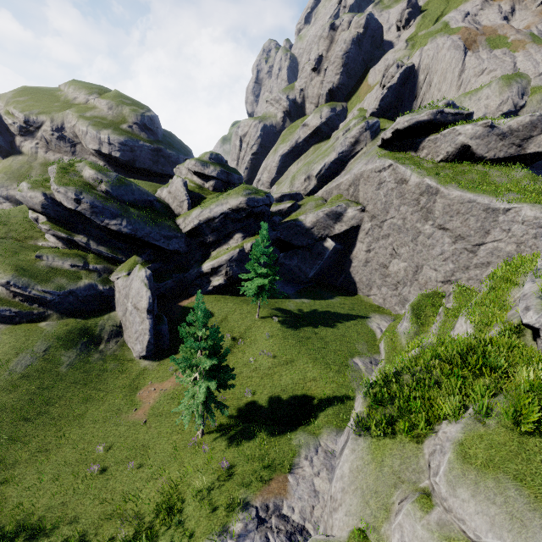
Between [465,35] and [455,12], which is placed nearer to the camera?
[465,35]

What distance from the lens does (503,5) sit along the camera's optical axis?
5081cm

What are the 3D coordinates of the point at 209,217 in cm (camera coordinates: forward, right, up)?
(3222, -730, 639)

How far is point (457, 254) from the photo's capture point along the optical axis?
26.1 meters

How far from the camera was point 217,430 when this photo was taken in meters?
19.3

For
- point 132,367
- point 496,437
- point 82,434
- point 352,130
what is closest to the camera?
point 496,437

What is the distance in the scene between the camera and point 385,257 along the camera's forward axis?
1350 inches

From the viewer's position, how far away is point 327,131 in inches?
2463

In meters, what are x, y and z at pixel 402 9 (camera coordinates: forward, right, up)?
(65.81, 31.98, 63.45)

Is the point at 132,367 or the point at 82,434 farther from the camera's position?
the point at 132,367

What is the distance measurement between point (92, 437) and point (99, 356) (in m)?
8.66

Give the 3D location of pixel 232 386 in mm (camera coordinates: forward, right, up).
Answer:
(18500, -2630, -7891)

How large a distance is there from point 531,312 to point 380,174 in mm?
24439

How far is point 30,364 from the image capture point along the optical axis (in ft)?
78.2

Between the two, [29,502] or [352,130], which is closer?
[29,502]

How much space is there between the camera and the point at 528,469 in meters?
7.12

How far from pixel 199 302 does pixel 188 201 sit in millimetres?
23275

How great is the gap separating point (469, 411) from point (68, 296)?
3469 cm

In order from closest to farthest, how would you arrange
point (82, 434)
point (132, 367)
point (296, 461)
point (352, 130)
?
point (296, 461), point (82, 434), point (132, 367), point (352, 130)

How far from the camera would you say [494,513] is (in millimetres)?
6816

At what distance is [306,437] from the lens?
55.9ft

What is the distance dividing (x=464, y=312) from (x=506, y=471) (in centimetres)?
1416

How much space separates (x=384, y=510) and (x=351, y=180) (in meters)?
36.0
